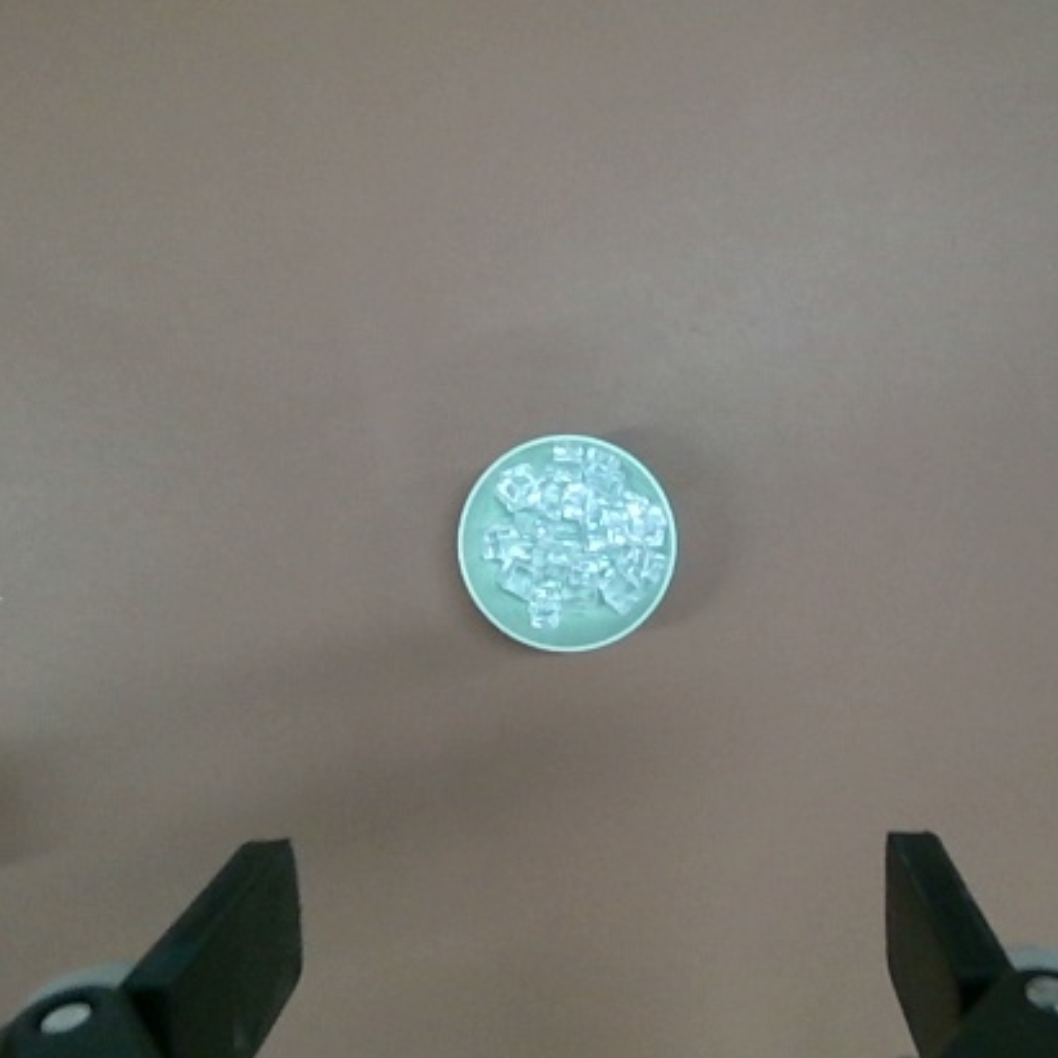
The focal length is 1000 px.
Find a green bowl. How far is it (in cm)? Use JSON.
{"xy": [598, 626], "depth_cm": 63.8}
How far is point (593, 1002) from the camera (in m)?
0.683
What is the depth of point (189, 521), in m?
0.658
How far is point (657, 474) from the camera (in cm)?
66.8
